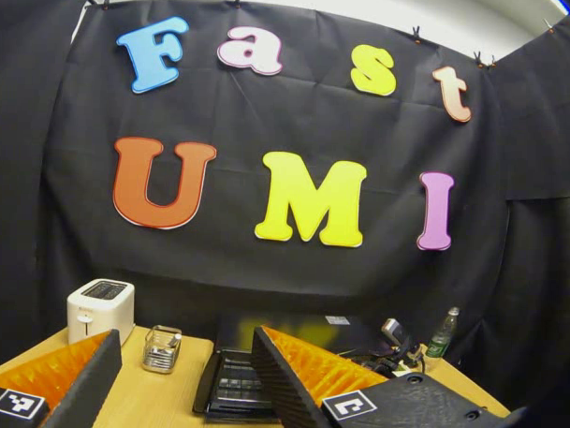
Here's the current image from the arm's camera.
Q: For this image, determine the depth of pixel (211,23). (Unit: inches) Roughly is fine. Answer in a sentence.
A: I'd say 34 in.
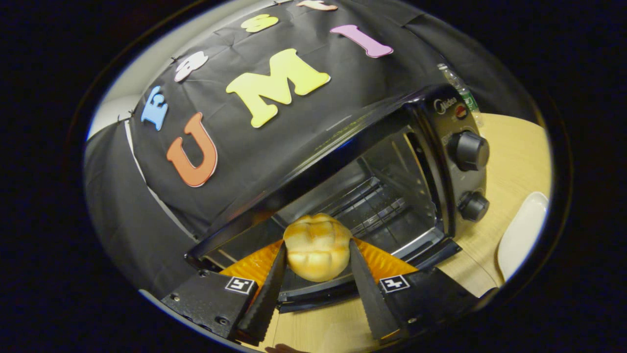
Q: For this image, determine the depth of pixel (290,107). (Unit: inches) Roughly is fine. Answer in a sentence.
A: I'd say 20 in.
